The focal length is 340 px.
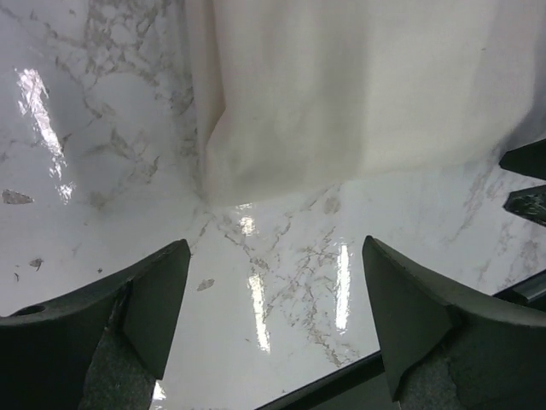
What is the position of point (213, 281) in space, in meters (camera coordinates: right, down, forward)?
(-0.039, 0.046, 0.203)

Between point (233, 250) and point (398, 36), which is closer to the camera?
point (398, 36)

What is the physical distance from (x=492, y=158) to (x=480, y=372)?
25.3 cm

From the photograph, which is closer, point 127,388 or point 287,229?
point 127,388

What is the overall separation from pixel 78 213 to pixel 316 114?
127 mm

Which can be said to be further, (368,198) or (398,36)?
(368,198)

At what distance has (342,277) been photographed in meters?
0.249

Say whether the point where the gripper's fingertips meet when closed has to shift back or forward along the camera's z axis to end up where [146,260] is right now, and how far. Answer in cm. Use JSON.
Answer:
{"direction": "back", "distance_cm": 3.3}

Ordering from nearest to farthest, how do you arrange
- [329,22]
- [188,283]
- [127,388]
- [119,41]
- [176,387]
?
[127,388] → [119,41] → [329,22] → [188,283] → [176,387]

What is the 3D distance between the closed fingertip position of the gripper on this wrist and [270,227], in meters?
0.056

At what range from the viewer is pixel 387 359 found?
0.116 m

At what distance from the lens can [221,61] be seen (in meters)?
0.155

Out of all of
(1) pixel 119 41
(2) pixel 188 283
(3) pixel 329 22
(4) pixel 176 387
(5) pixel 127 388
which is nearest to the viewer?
(5) pixel 127 388

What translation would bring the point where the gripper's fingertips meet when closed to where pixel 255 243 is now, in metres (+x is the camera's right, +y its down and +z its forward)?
(-0.012, 0.004, 0.055)

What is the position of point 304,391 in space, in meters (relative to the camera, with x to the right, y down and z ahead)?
(0.024, 0.163, 0.291)

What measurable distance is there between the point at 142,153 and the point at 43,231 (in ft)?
0.188

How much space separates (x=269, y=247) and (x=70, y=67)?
0.448 ft

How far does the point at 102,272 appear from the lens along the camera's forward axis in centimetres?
17.3

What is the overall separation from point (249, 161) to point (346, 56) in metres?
0.072

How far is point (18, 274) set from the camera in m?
0.156

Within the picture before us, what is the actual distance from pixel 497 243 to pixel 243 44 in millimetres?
305

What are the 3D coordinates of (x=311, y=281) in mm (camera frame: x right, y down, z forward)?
(24, 53, 238)

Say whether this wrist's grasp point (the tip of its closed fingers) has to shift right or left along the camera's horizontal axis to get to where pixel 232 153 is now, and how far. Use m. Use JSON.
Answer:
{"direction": "left", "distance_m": 0.022}

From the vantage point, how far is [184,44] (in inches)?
5.77

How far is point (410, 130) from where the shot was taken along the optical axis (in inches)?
7.92

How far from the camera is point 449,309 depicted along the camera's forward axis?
0.244ft

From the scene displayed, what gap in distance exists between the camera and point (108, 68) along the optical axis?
13.8cm
